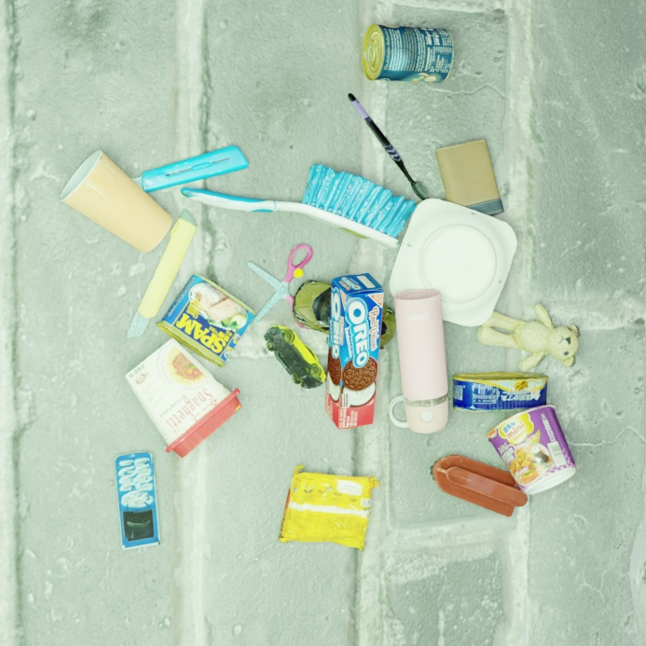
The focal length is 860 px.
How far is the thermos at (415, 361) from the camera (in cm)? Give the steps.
Edges: (418, 289), (418, 433)
Actual size parallel to the image plane ~ 20.2 cm
Size in pixels = 433 - 289 = 144 px
Distance from the camera = focal length * actual size / size in pixels = 860 * 20.2 / 144 = 120.6 cm
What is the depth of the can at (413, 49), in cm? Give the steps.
Edges: (362, 51), (452, 55)
Actual size parallel to the image plane ~ 12.7 cm
Size in pixels = sqrt((452 - 362)**2 + (55 - 51)**2) = 90 px
Distance from the camera = focal length * actual size / size in pixels = 860 * 12.7 / 90 = 121.4 cm
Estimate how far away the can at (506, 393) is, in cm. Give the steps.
Edges: (452, 390), (546, 390)
Actual size parallel to the image plane ~ 13.8 cm
Size in pixels = 546 - 452 = 94 px
Distance from the camera = focal length * actual size / size in pixels = 860 * 13.8 / 94 = 126.3 cm
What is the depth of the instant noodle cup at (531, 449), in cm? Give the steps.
Edges: (517, 412), (547, 490)
Actual size parallel to the image plane ~ 11.9 cm
Size in pixels = sqrt((547 - 517)**2 + (490 - 412)**2) = 84 px
Distance from the camera = focal length * actual size / size in pixels = 860 * 11.9 / 84 = 121.8 cm
